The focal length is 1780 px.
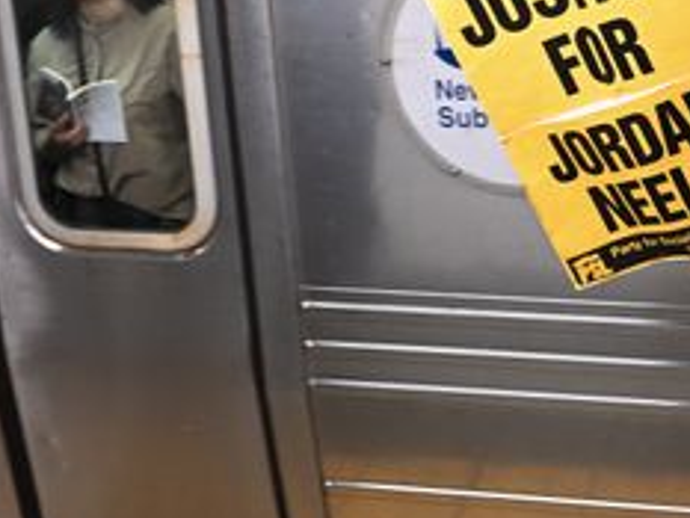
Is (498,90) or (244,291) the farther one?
(244,291)

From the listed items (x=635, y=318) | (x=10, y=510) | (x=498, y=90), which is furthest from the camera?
(x=10, y=510)

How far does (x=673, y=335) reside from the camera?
3788 mm

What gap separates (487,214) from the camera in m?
3.86

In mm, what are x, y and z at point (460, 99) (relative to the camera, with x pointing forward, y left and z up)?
(3788, -246, 341)

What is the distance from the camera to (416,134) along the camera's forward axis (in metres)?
3.86

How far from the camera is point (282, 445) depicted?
4.26 meters

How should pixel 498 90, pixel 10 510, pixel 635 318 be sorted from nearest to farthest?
pixel 498 90, pixel 635 318, pixel 10 510

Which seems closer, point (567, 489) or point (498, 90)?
point (498, 90)

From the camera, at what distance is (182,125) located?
417cm

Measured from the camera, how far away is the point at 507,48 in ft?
10.2

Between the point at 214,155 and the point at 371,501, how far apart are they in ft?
2.93

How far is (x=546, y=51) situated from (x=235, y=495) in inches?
68.8

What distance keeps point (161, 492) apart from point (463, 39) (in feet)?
6.01

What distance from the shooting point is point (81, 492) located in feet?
15.1

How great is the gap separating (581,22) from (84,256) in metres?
1.70

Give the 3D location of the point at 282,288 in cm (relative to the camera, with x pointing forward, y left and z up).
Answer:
(411, 14, -7)

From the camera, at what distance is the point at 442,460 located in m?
4.11

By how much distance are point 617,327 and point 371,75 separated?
761 millimetres

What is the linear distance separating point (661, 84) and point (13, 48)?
180 cm

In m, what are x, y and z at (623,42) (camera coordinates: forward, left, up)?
(3.04, -0.48, 0.37)

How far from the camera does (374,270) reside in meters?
4.01
